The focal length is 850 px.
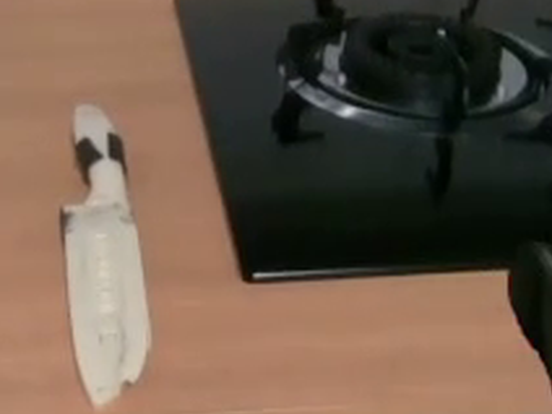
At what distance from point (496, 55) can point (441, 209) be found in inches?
7.22

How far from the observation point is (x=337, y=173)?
54.1cm

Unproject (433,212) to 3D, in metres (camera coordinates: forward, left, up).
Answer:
(0.517, -0.089, -0.005)

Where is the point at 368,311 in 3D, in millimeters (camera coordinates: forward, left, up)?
(443, -45, -54)

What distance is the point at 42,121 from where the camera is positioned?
0.571 metres

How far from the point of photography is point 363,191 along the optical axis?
0.528 meters

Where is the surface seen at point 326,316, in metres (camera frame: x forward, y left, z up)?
(0.437, -0.024, -0.056)

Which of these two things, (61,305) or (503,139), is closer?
(61,305)

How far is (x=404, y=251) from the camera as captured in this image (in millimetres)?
484

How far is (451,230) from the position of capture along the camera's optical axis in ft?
1.654

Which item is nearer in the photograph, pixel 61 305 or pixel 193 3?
pixel 61 305

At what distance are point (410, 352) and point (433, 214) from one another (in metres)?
0.115

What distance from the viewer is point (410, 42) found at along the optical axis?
0.655m

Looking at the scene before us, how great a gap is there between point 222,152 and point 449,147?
0.147m

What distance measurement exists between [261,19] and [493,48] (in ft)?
0.593

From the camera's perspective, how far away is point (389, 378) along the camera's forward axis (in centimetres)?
41.1

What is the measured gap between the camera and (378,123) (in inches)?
23.41

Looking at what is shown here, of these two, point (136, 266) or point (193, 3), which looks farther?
point (193, 3)

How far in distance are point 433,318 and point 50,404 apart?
0.197 metres

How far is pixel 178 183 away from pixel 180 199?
0.016 metres

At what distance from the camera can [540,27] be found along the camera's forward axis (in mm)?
727
